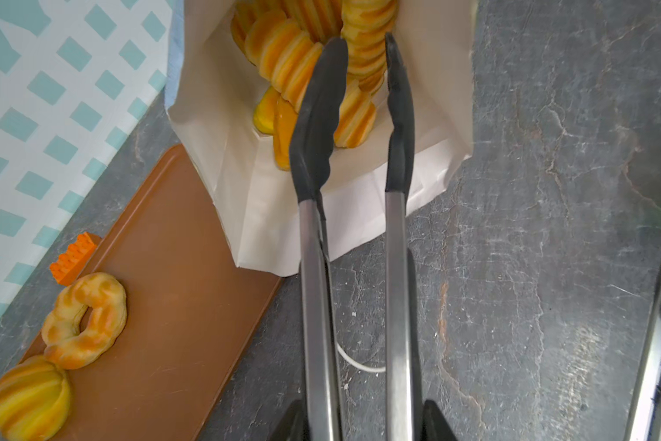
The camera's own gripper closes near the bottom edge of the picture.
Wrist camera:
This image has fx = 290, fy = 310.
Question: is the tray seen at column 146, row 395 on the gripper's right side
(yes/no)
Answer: no

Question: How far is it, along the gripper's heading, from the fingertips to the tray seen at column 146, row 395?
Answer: I'd say 16.2cm.

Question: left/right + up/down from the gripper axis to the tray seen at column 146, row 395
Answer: The gripper should go 23.4cm left and 18.6cm down.

